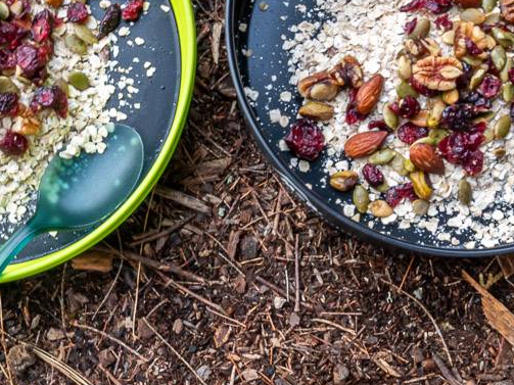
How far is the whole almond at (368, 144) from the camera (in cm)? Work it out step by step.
Edge pixels: (343, 149), (388, 136)
Real span ~ 2.1 cm
Span in the image = sqrt((388 - 343)**2 + (149 - 136)**2) = 47 px
Focal length ~ 1120 px
Distance from the camera = focal length * real span / span in the image = 1120 * 2.1 / 47 = 50.0 cm
